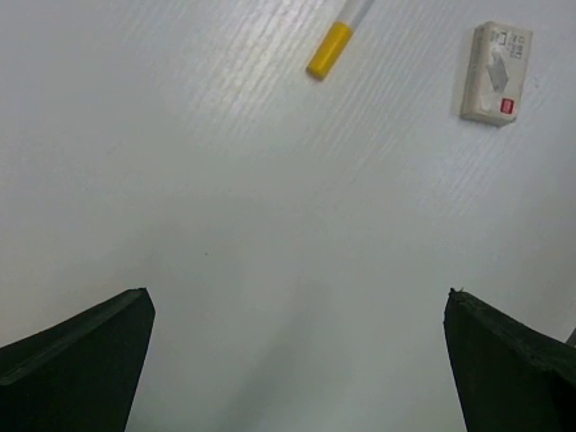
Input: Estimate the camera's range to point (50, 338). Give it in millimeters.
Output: 107 mm
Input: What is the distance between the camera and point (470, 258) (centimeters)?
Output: 32.6 cm
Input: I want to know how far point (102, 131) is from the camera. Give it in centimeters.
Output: 28.9 cm
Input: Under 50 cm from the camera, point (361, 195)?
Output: yes
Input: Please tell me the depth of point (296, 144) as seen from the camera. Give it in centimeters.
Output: 30.3 cm
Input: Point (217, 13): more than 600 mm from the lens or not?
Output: no
